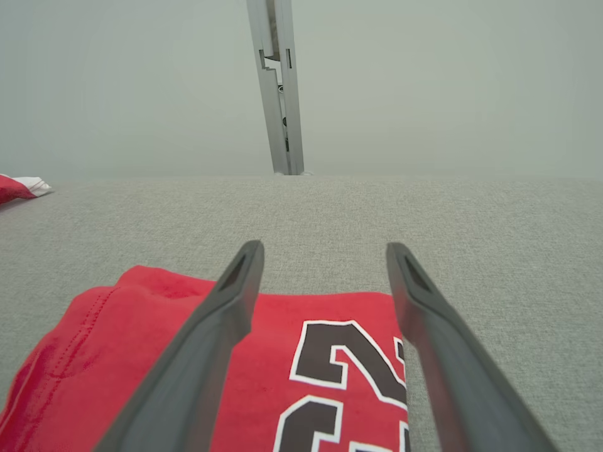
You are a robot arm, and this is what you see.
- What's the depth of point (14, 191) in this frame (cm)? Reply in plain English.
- It's 42.3 cm away.
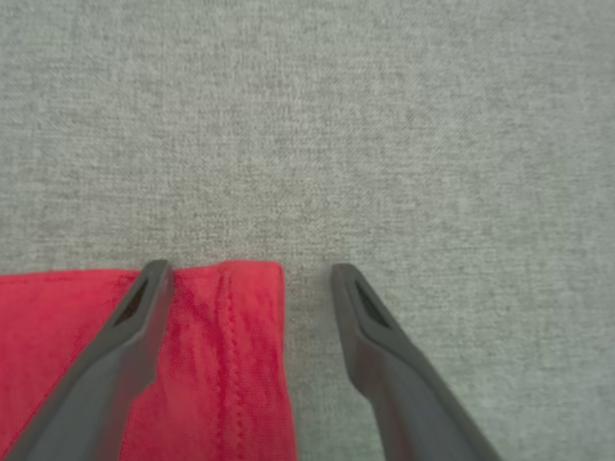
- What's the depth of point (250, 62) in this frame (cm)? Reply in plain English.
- It's 11.2 cm away.
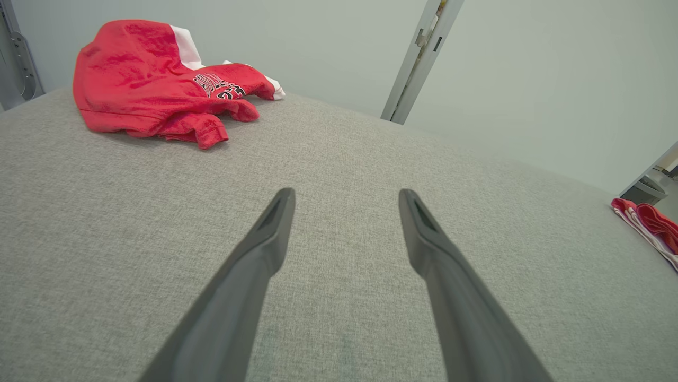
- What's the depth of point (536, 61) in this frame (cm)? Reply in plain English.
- It's 66.4 cm away.
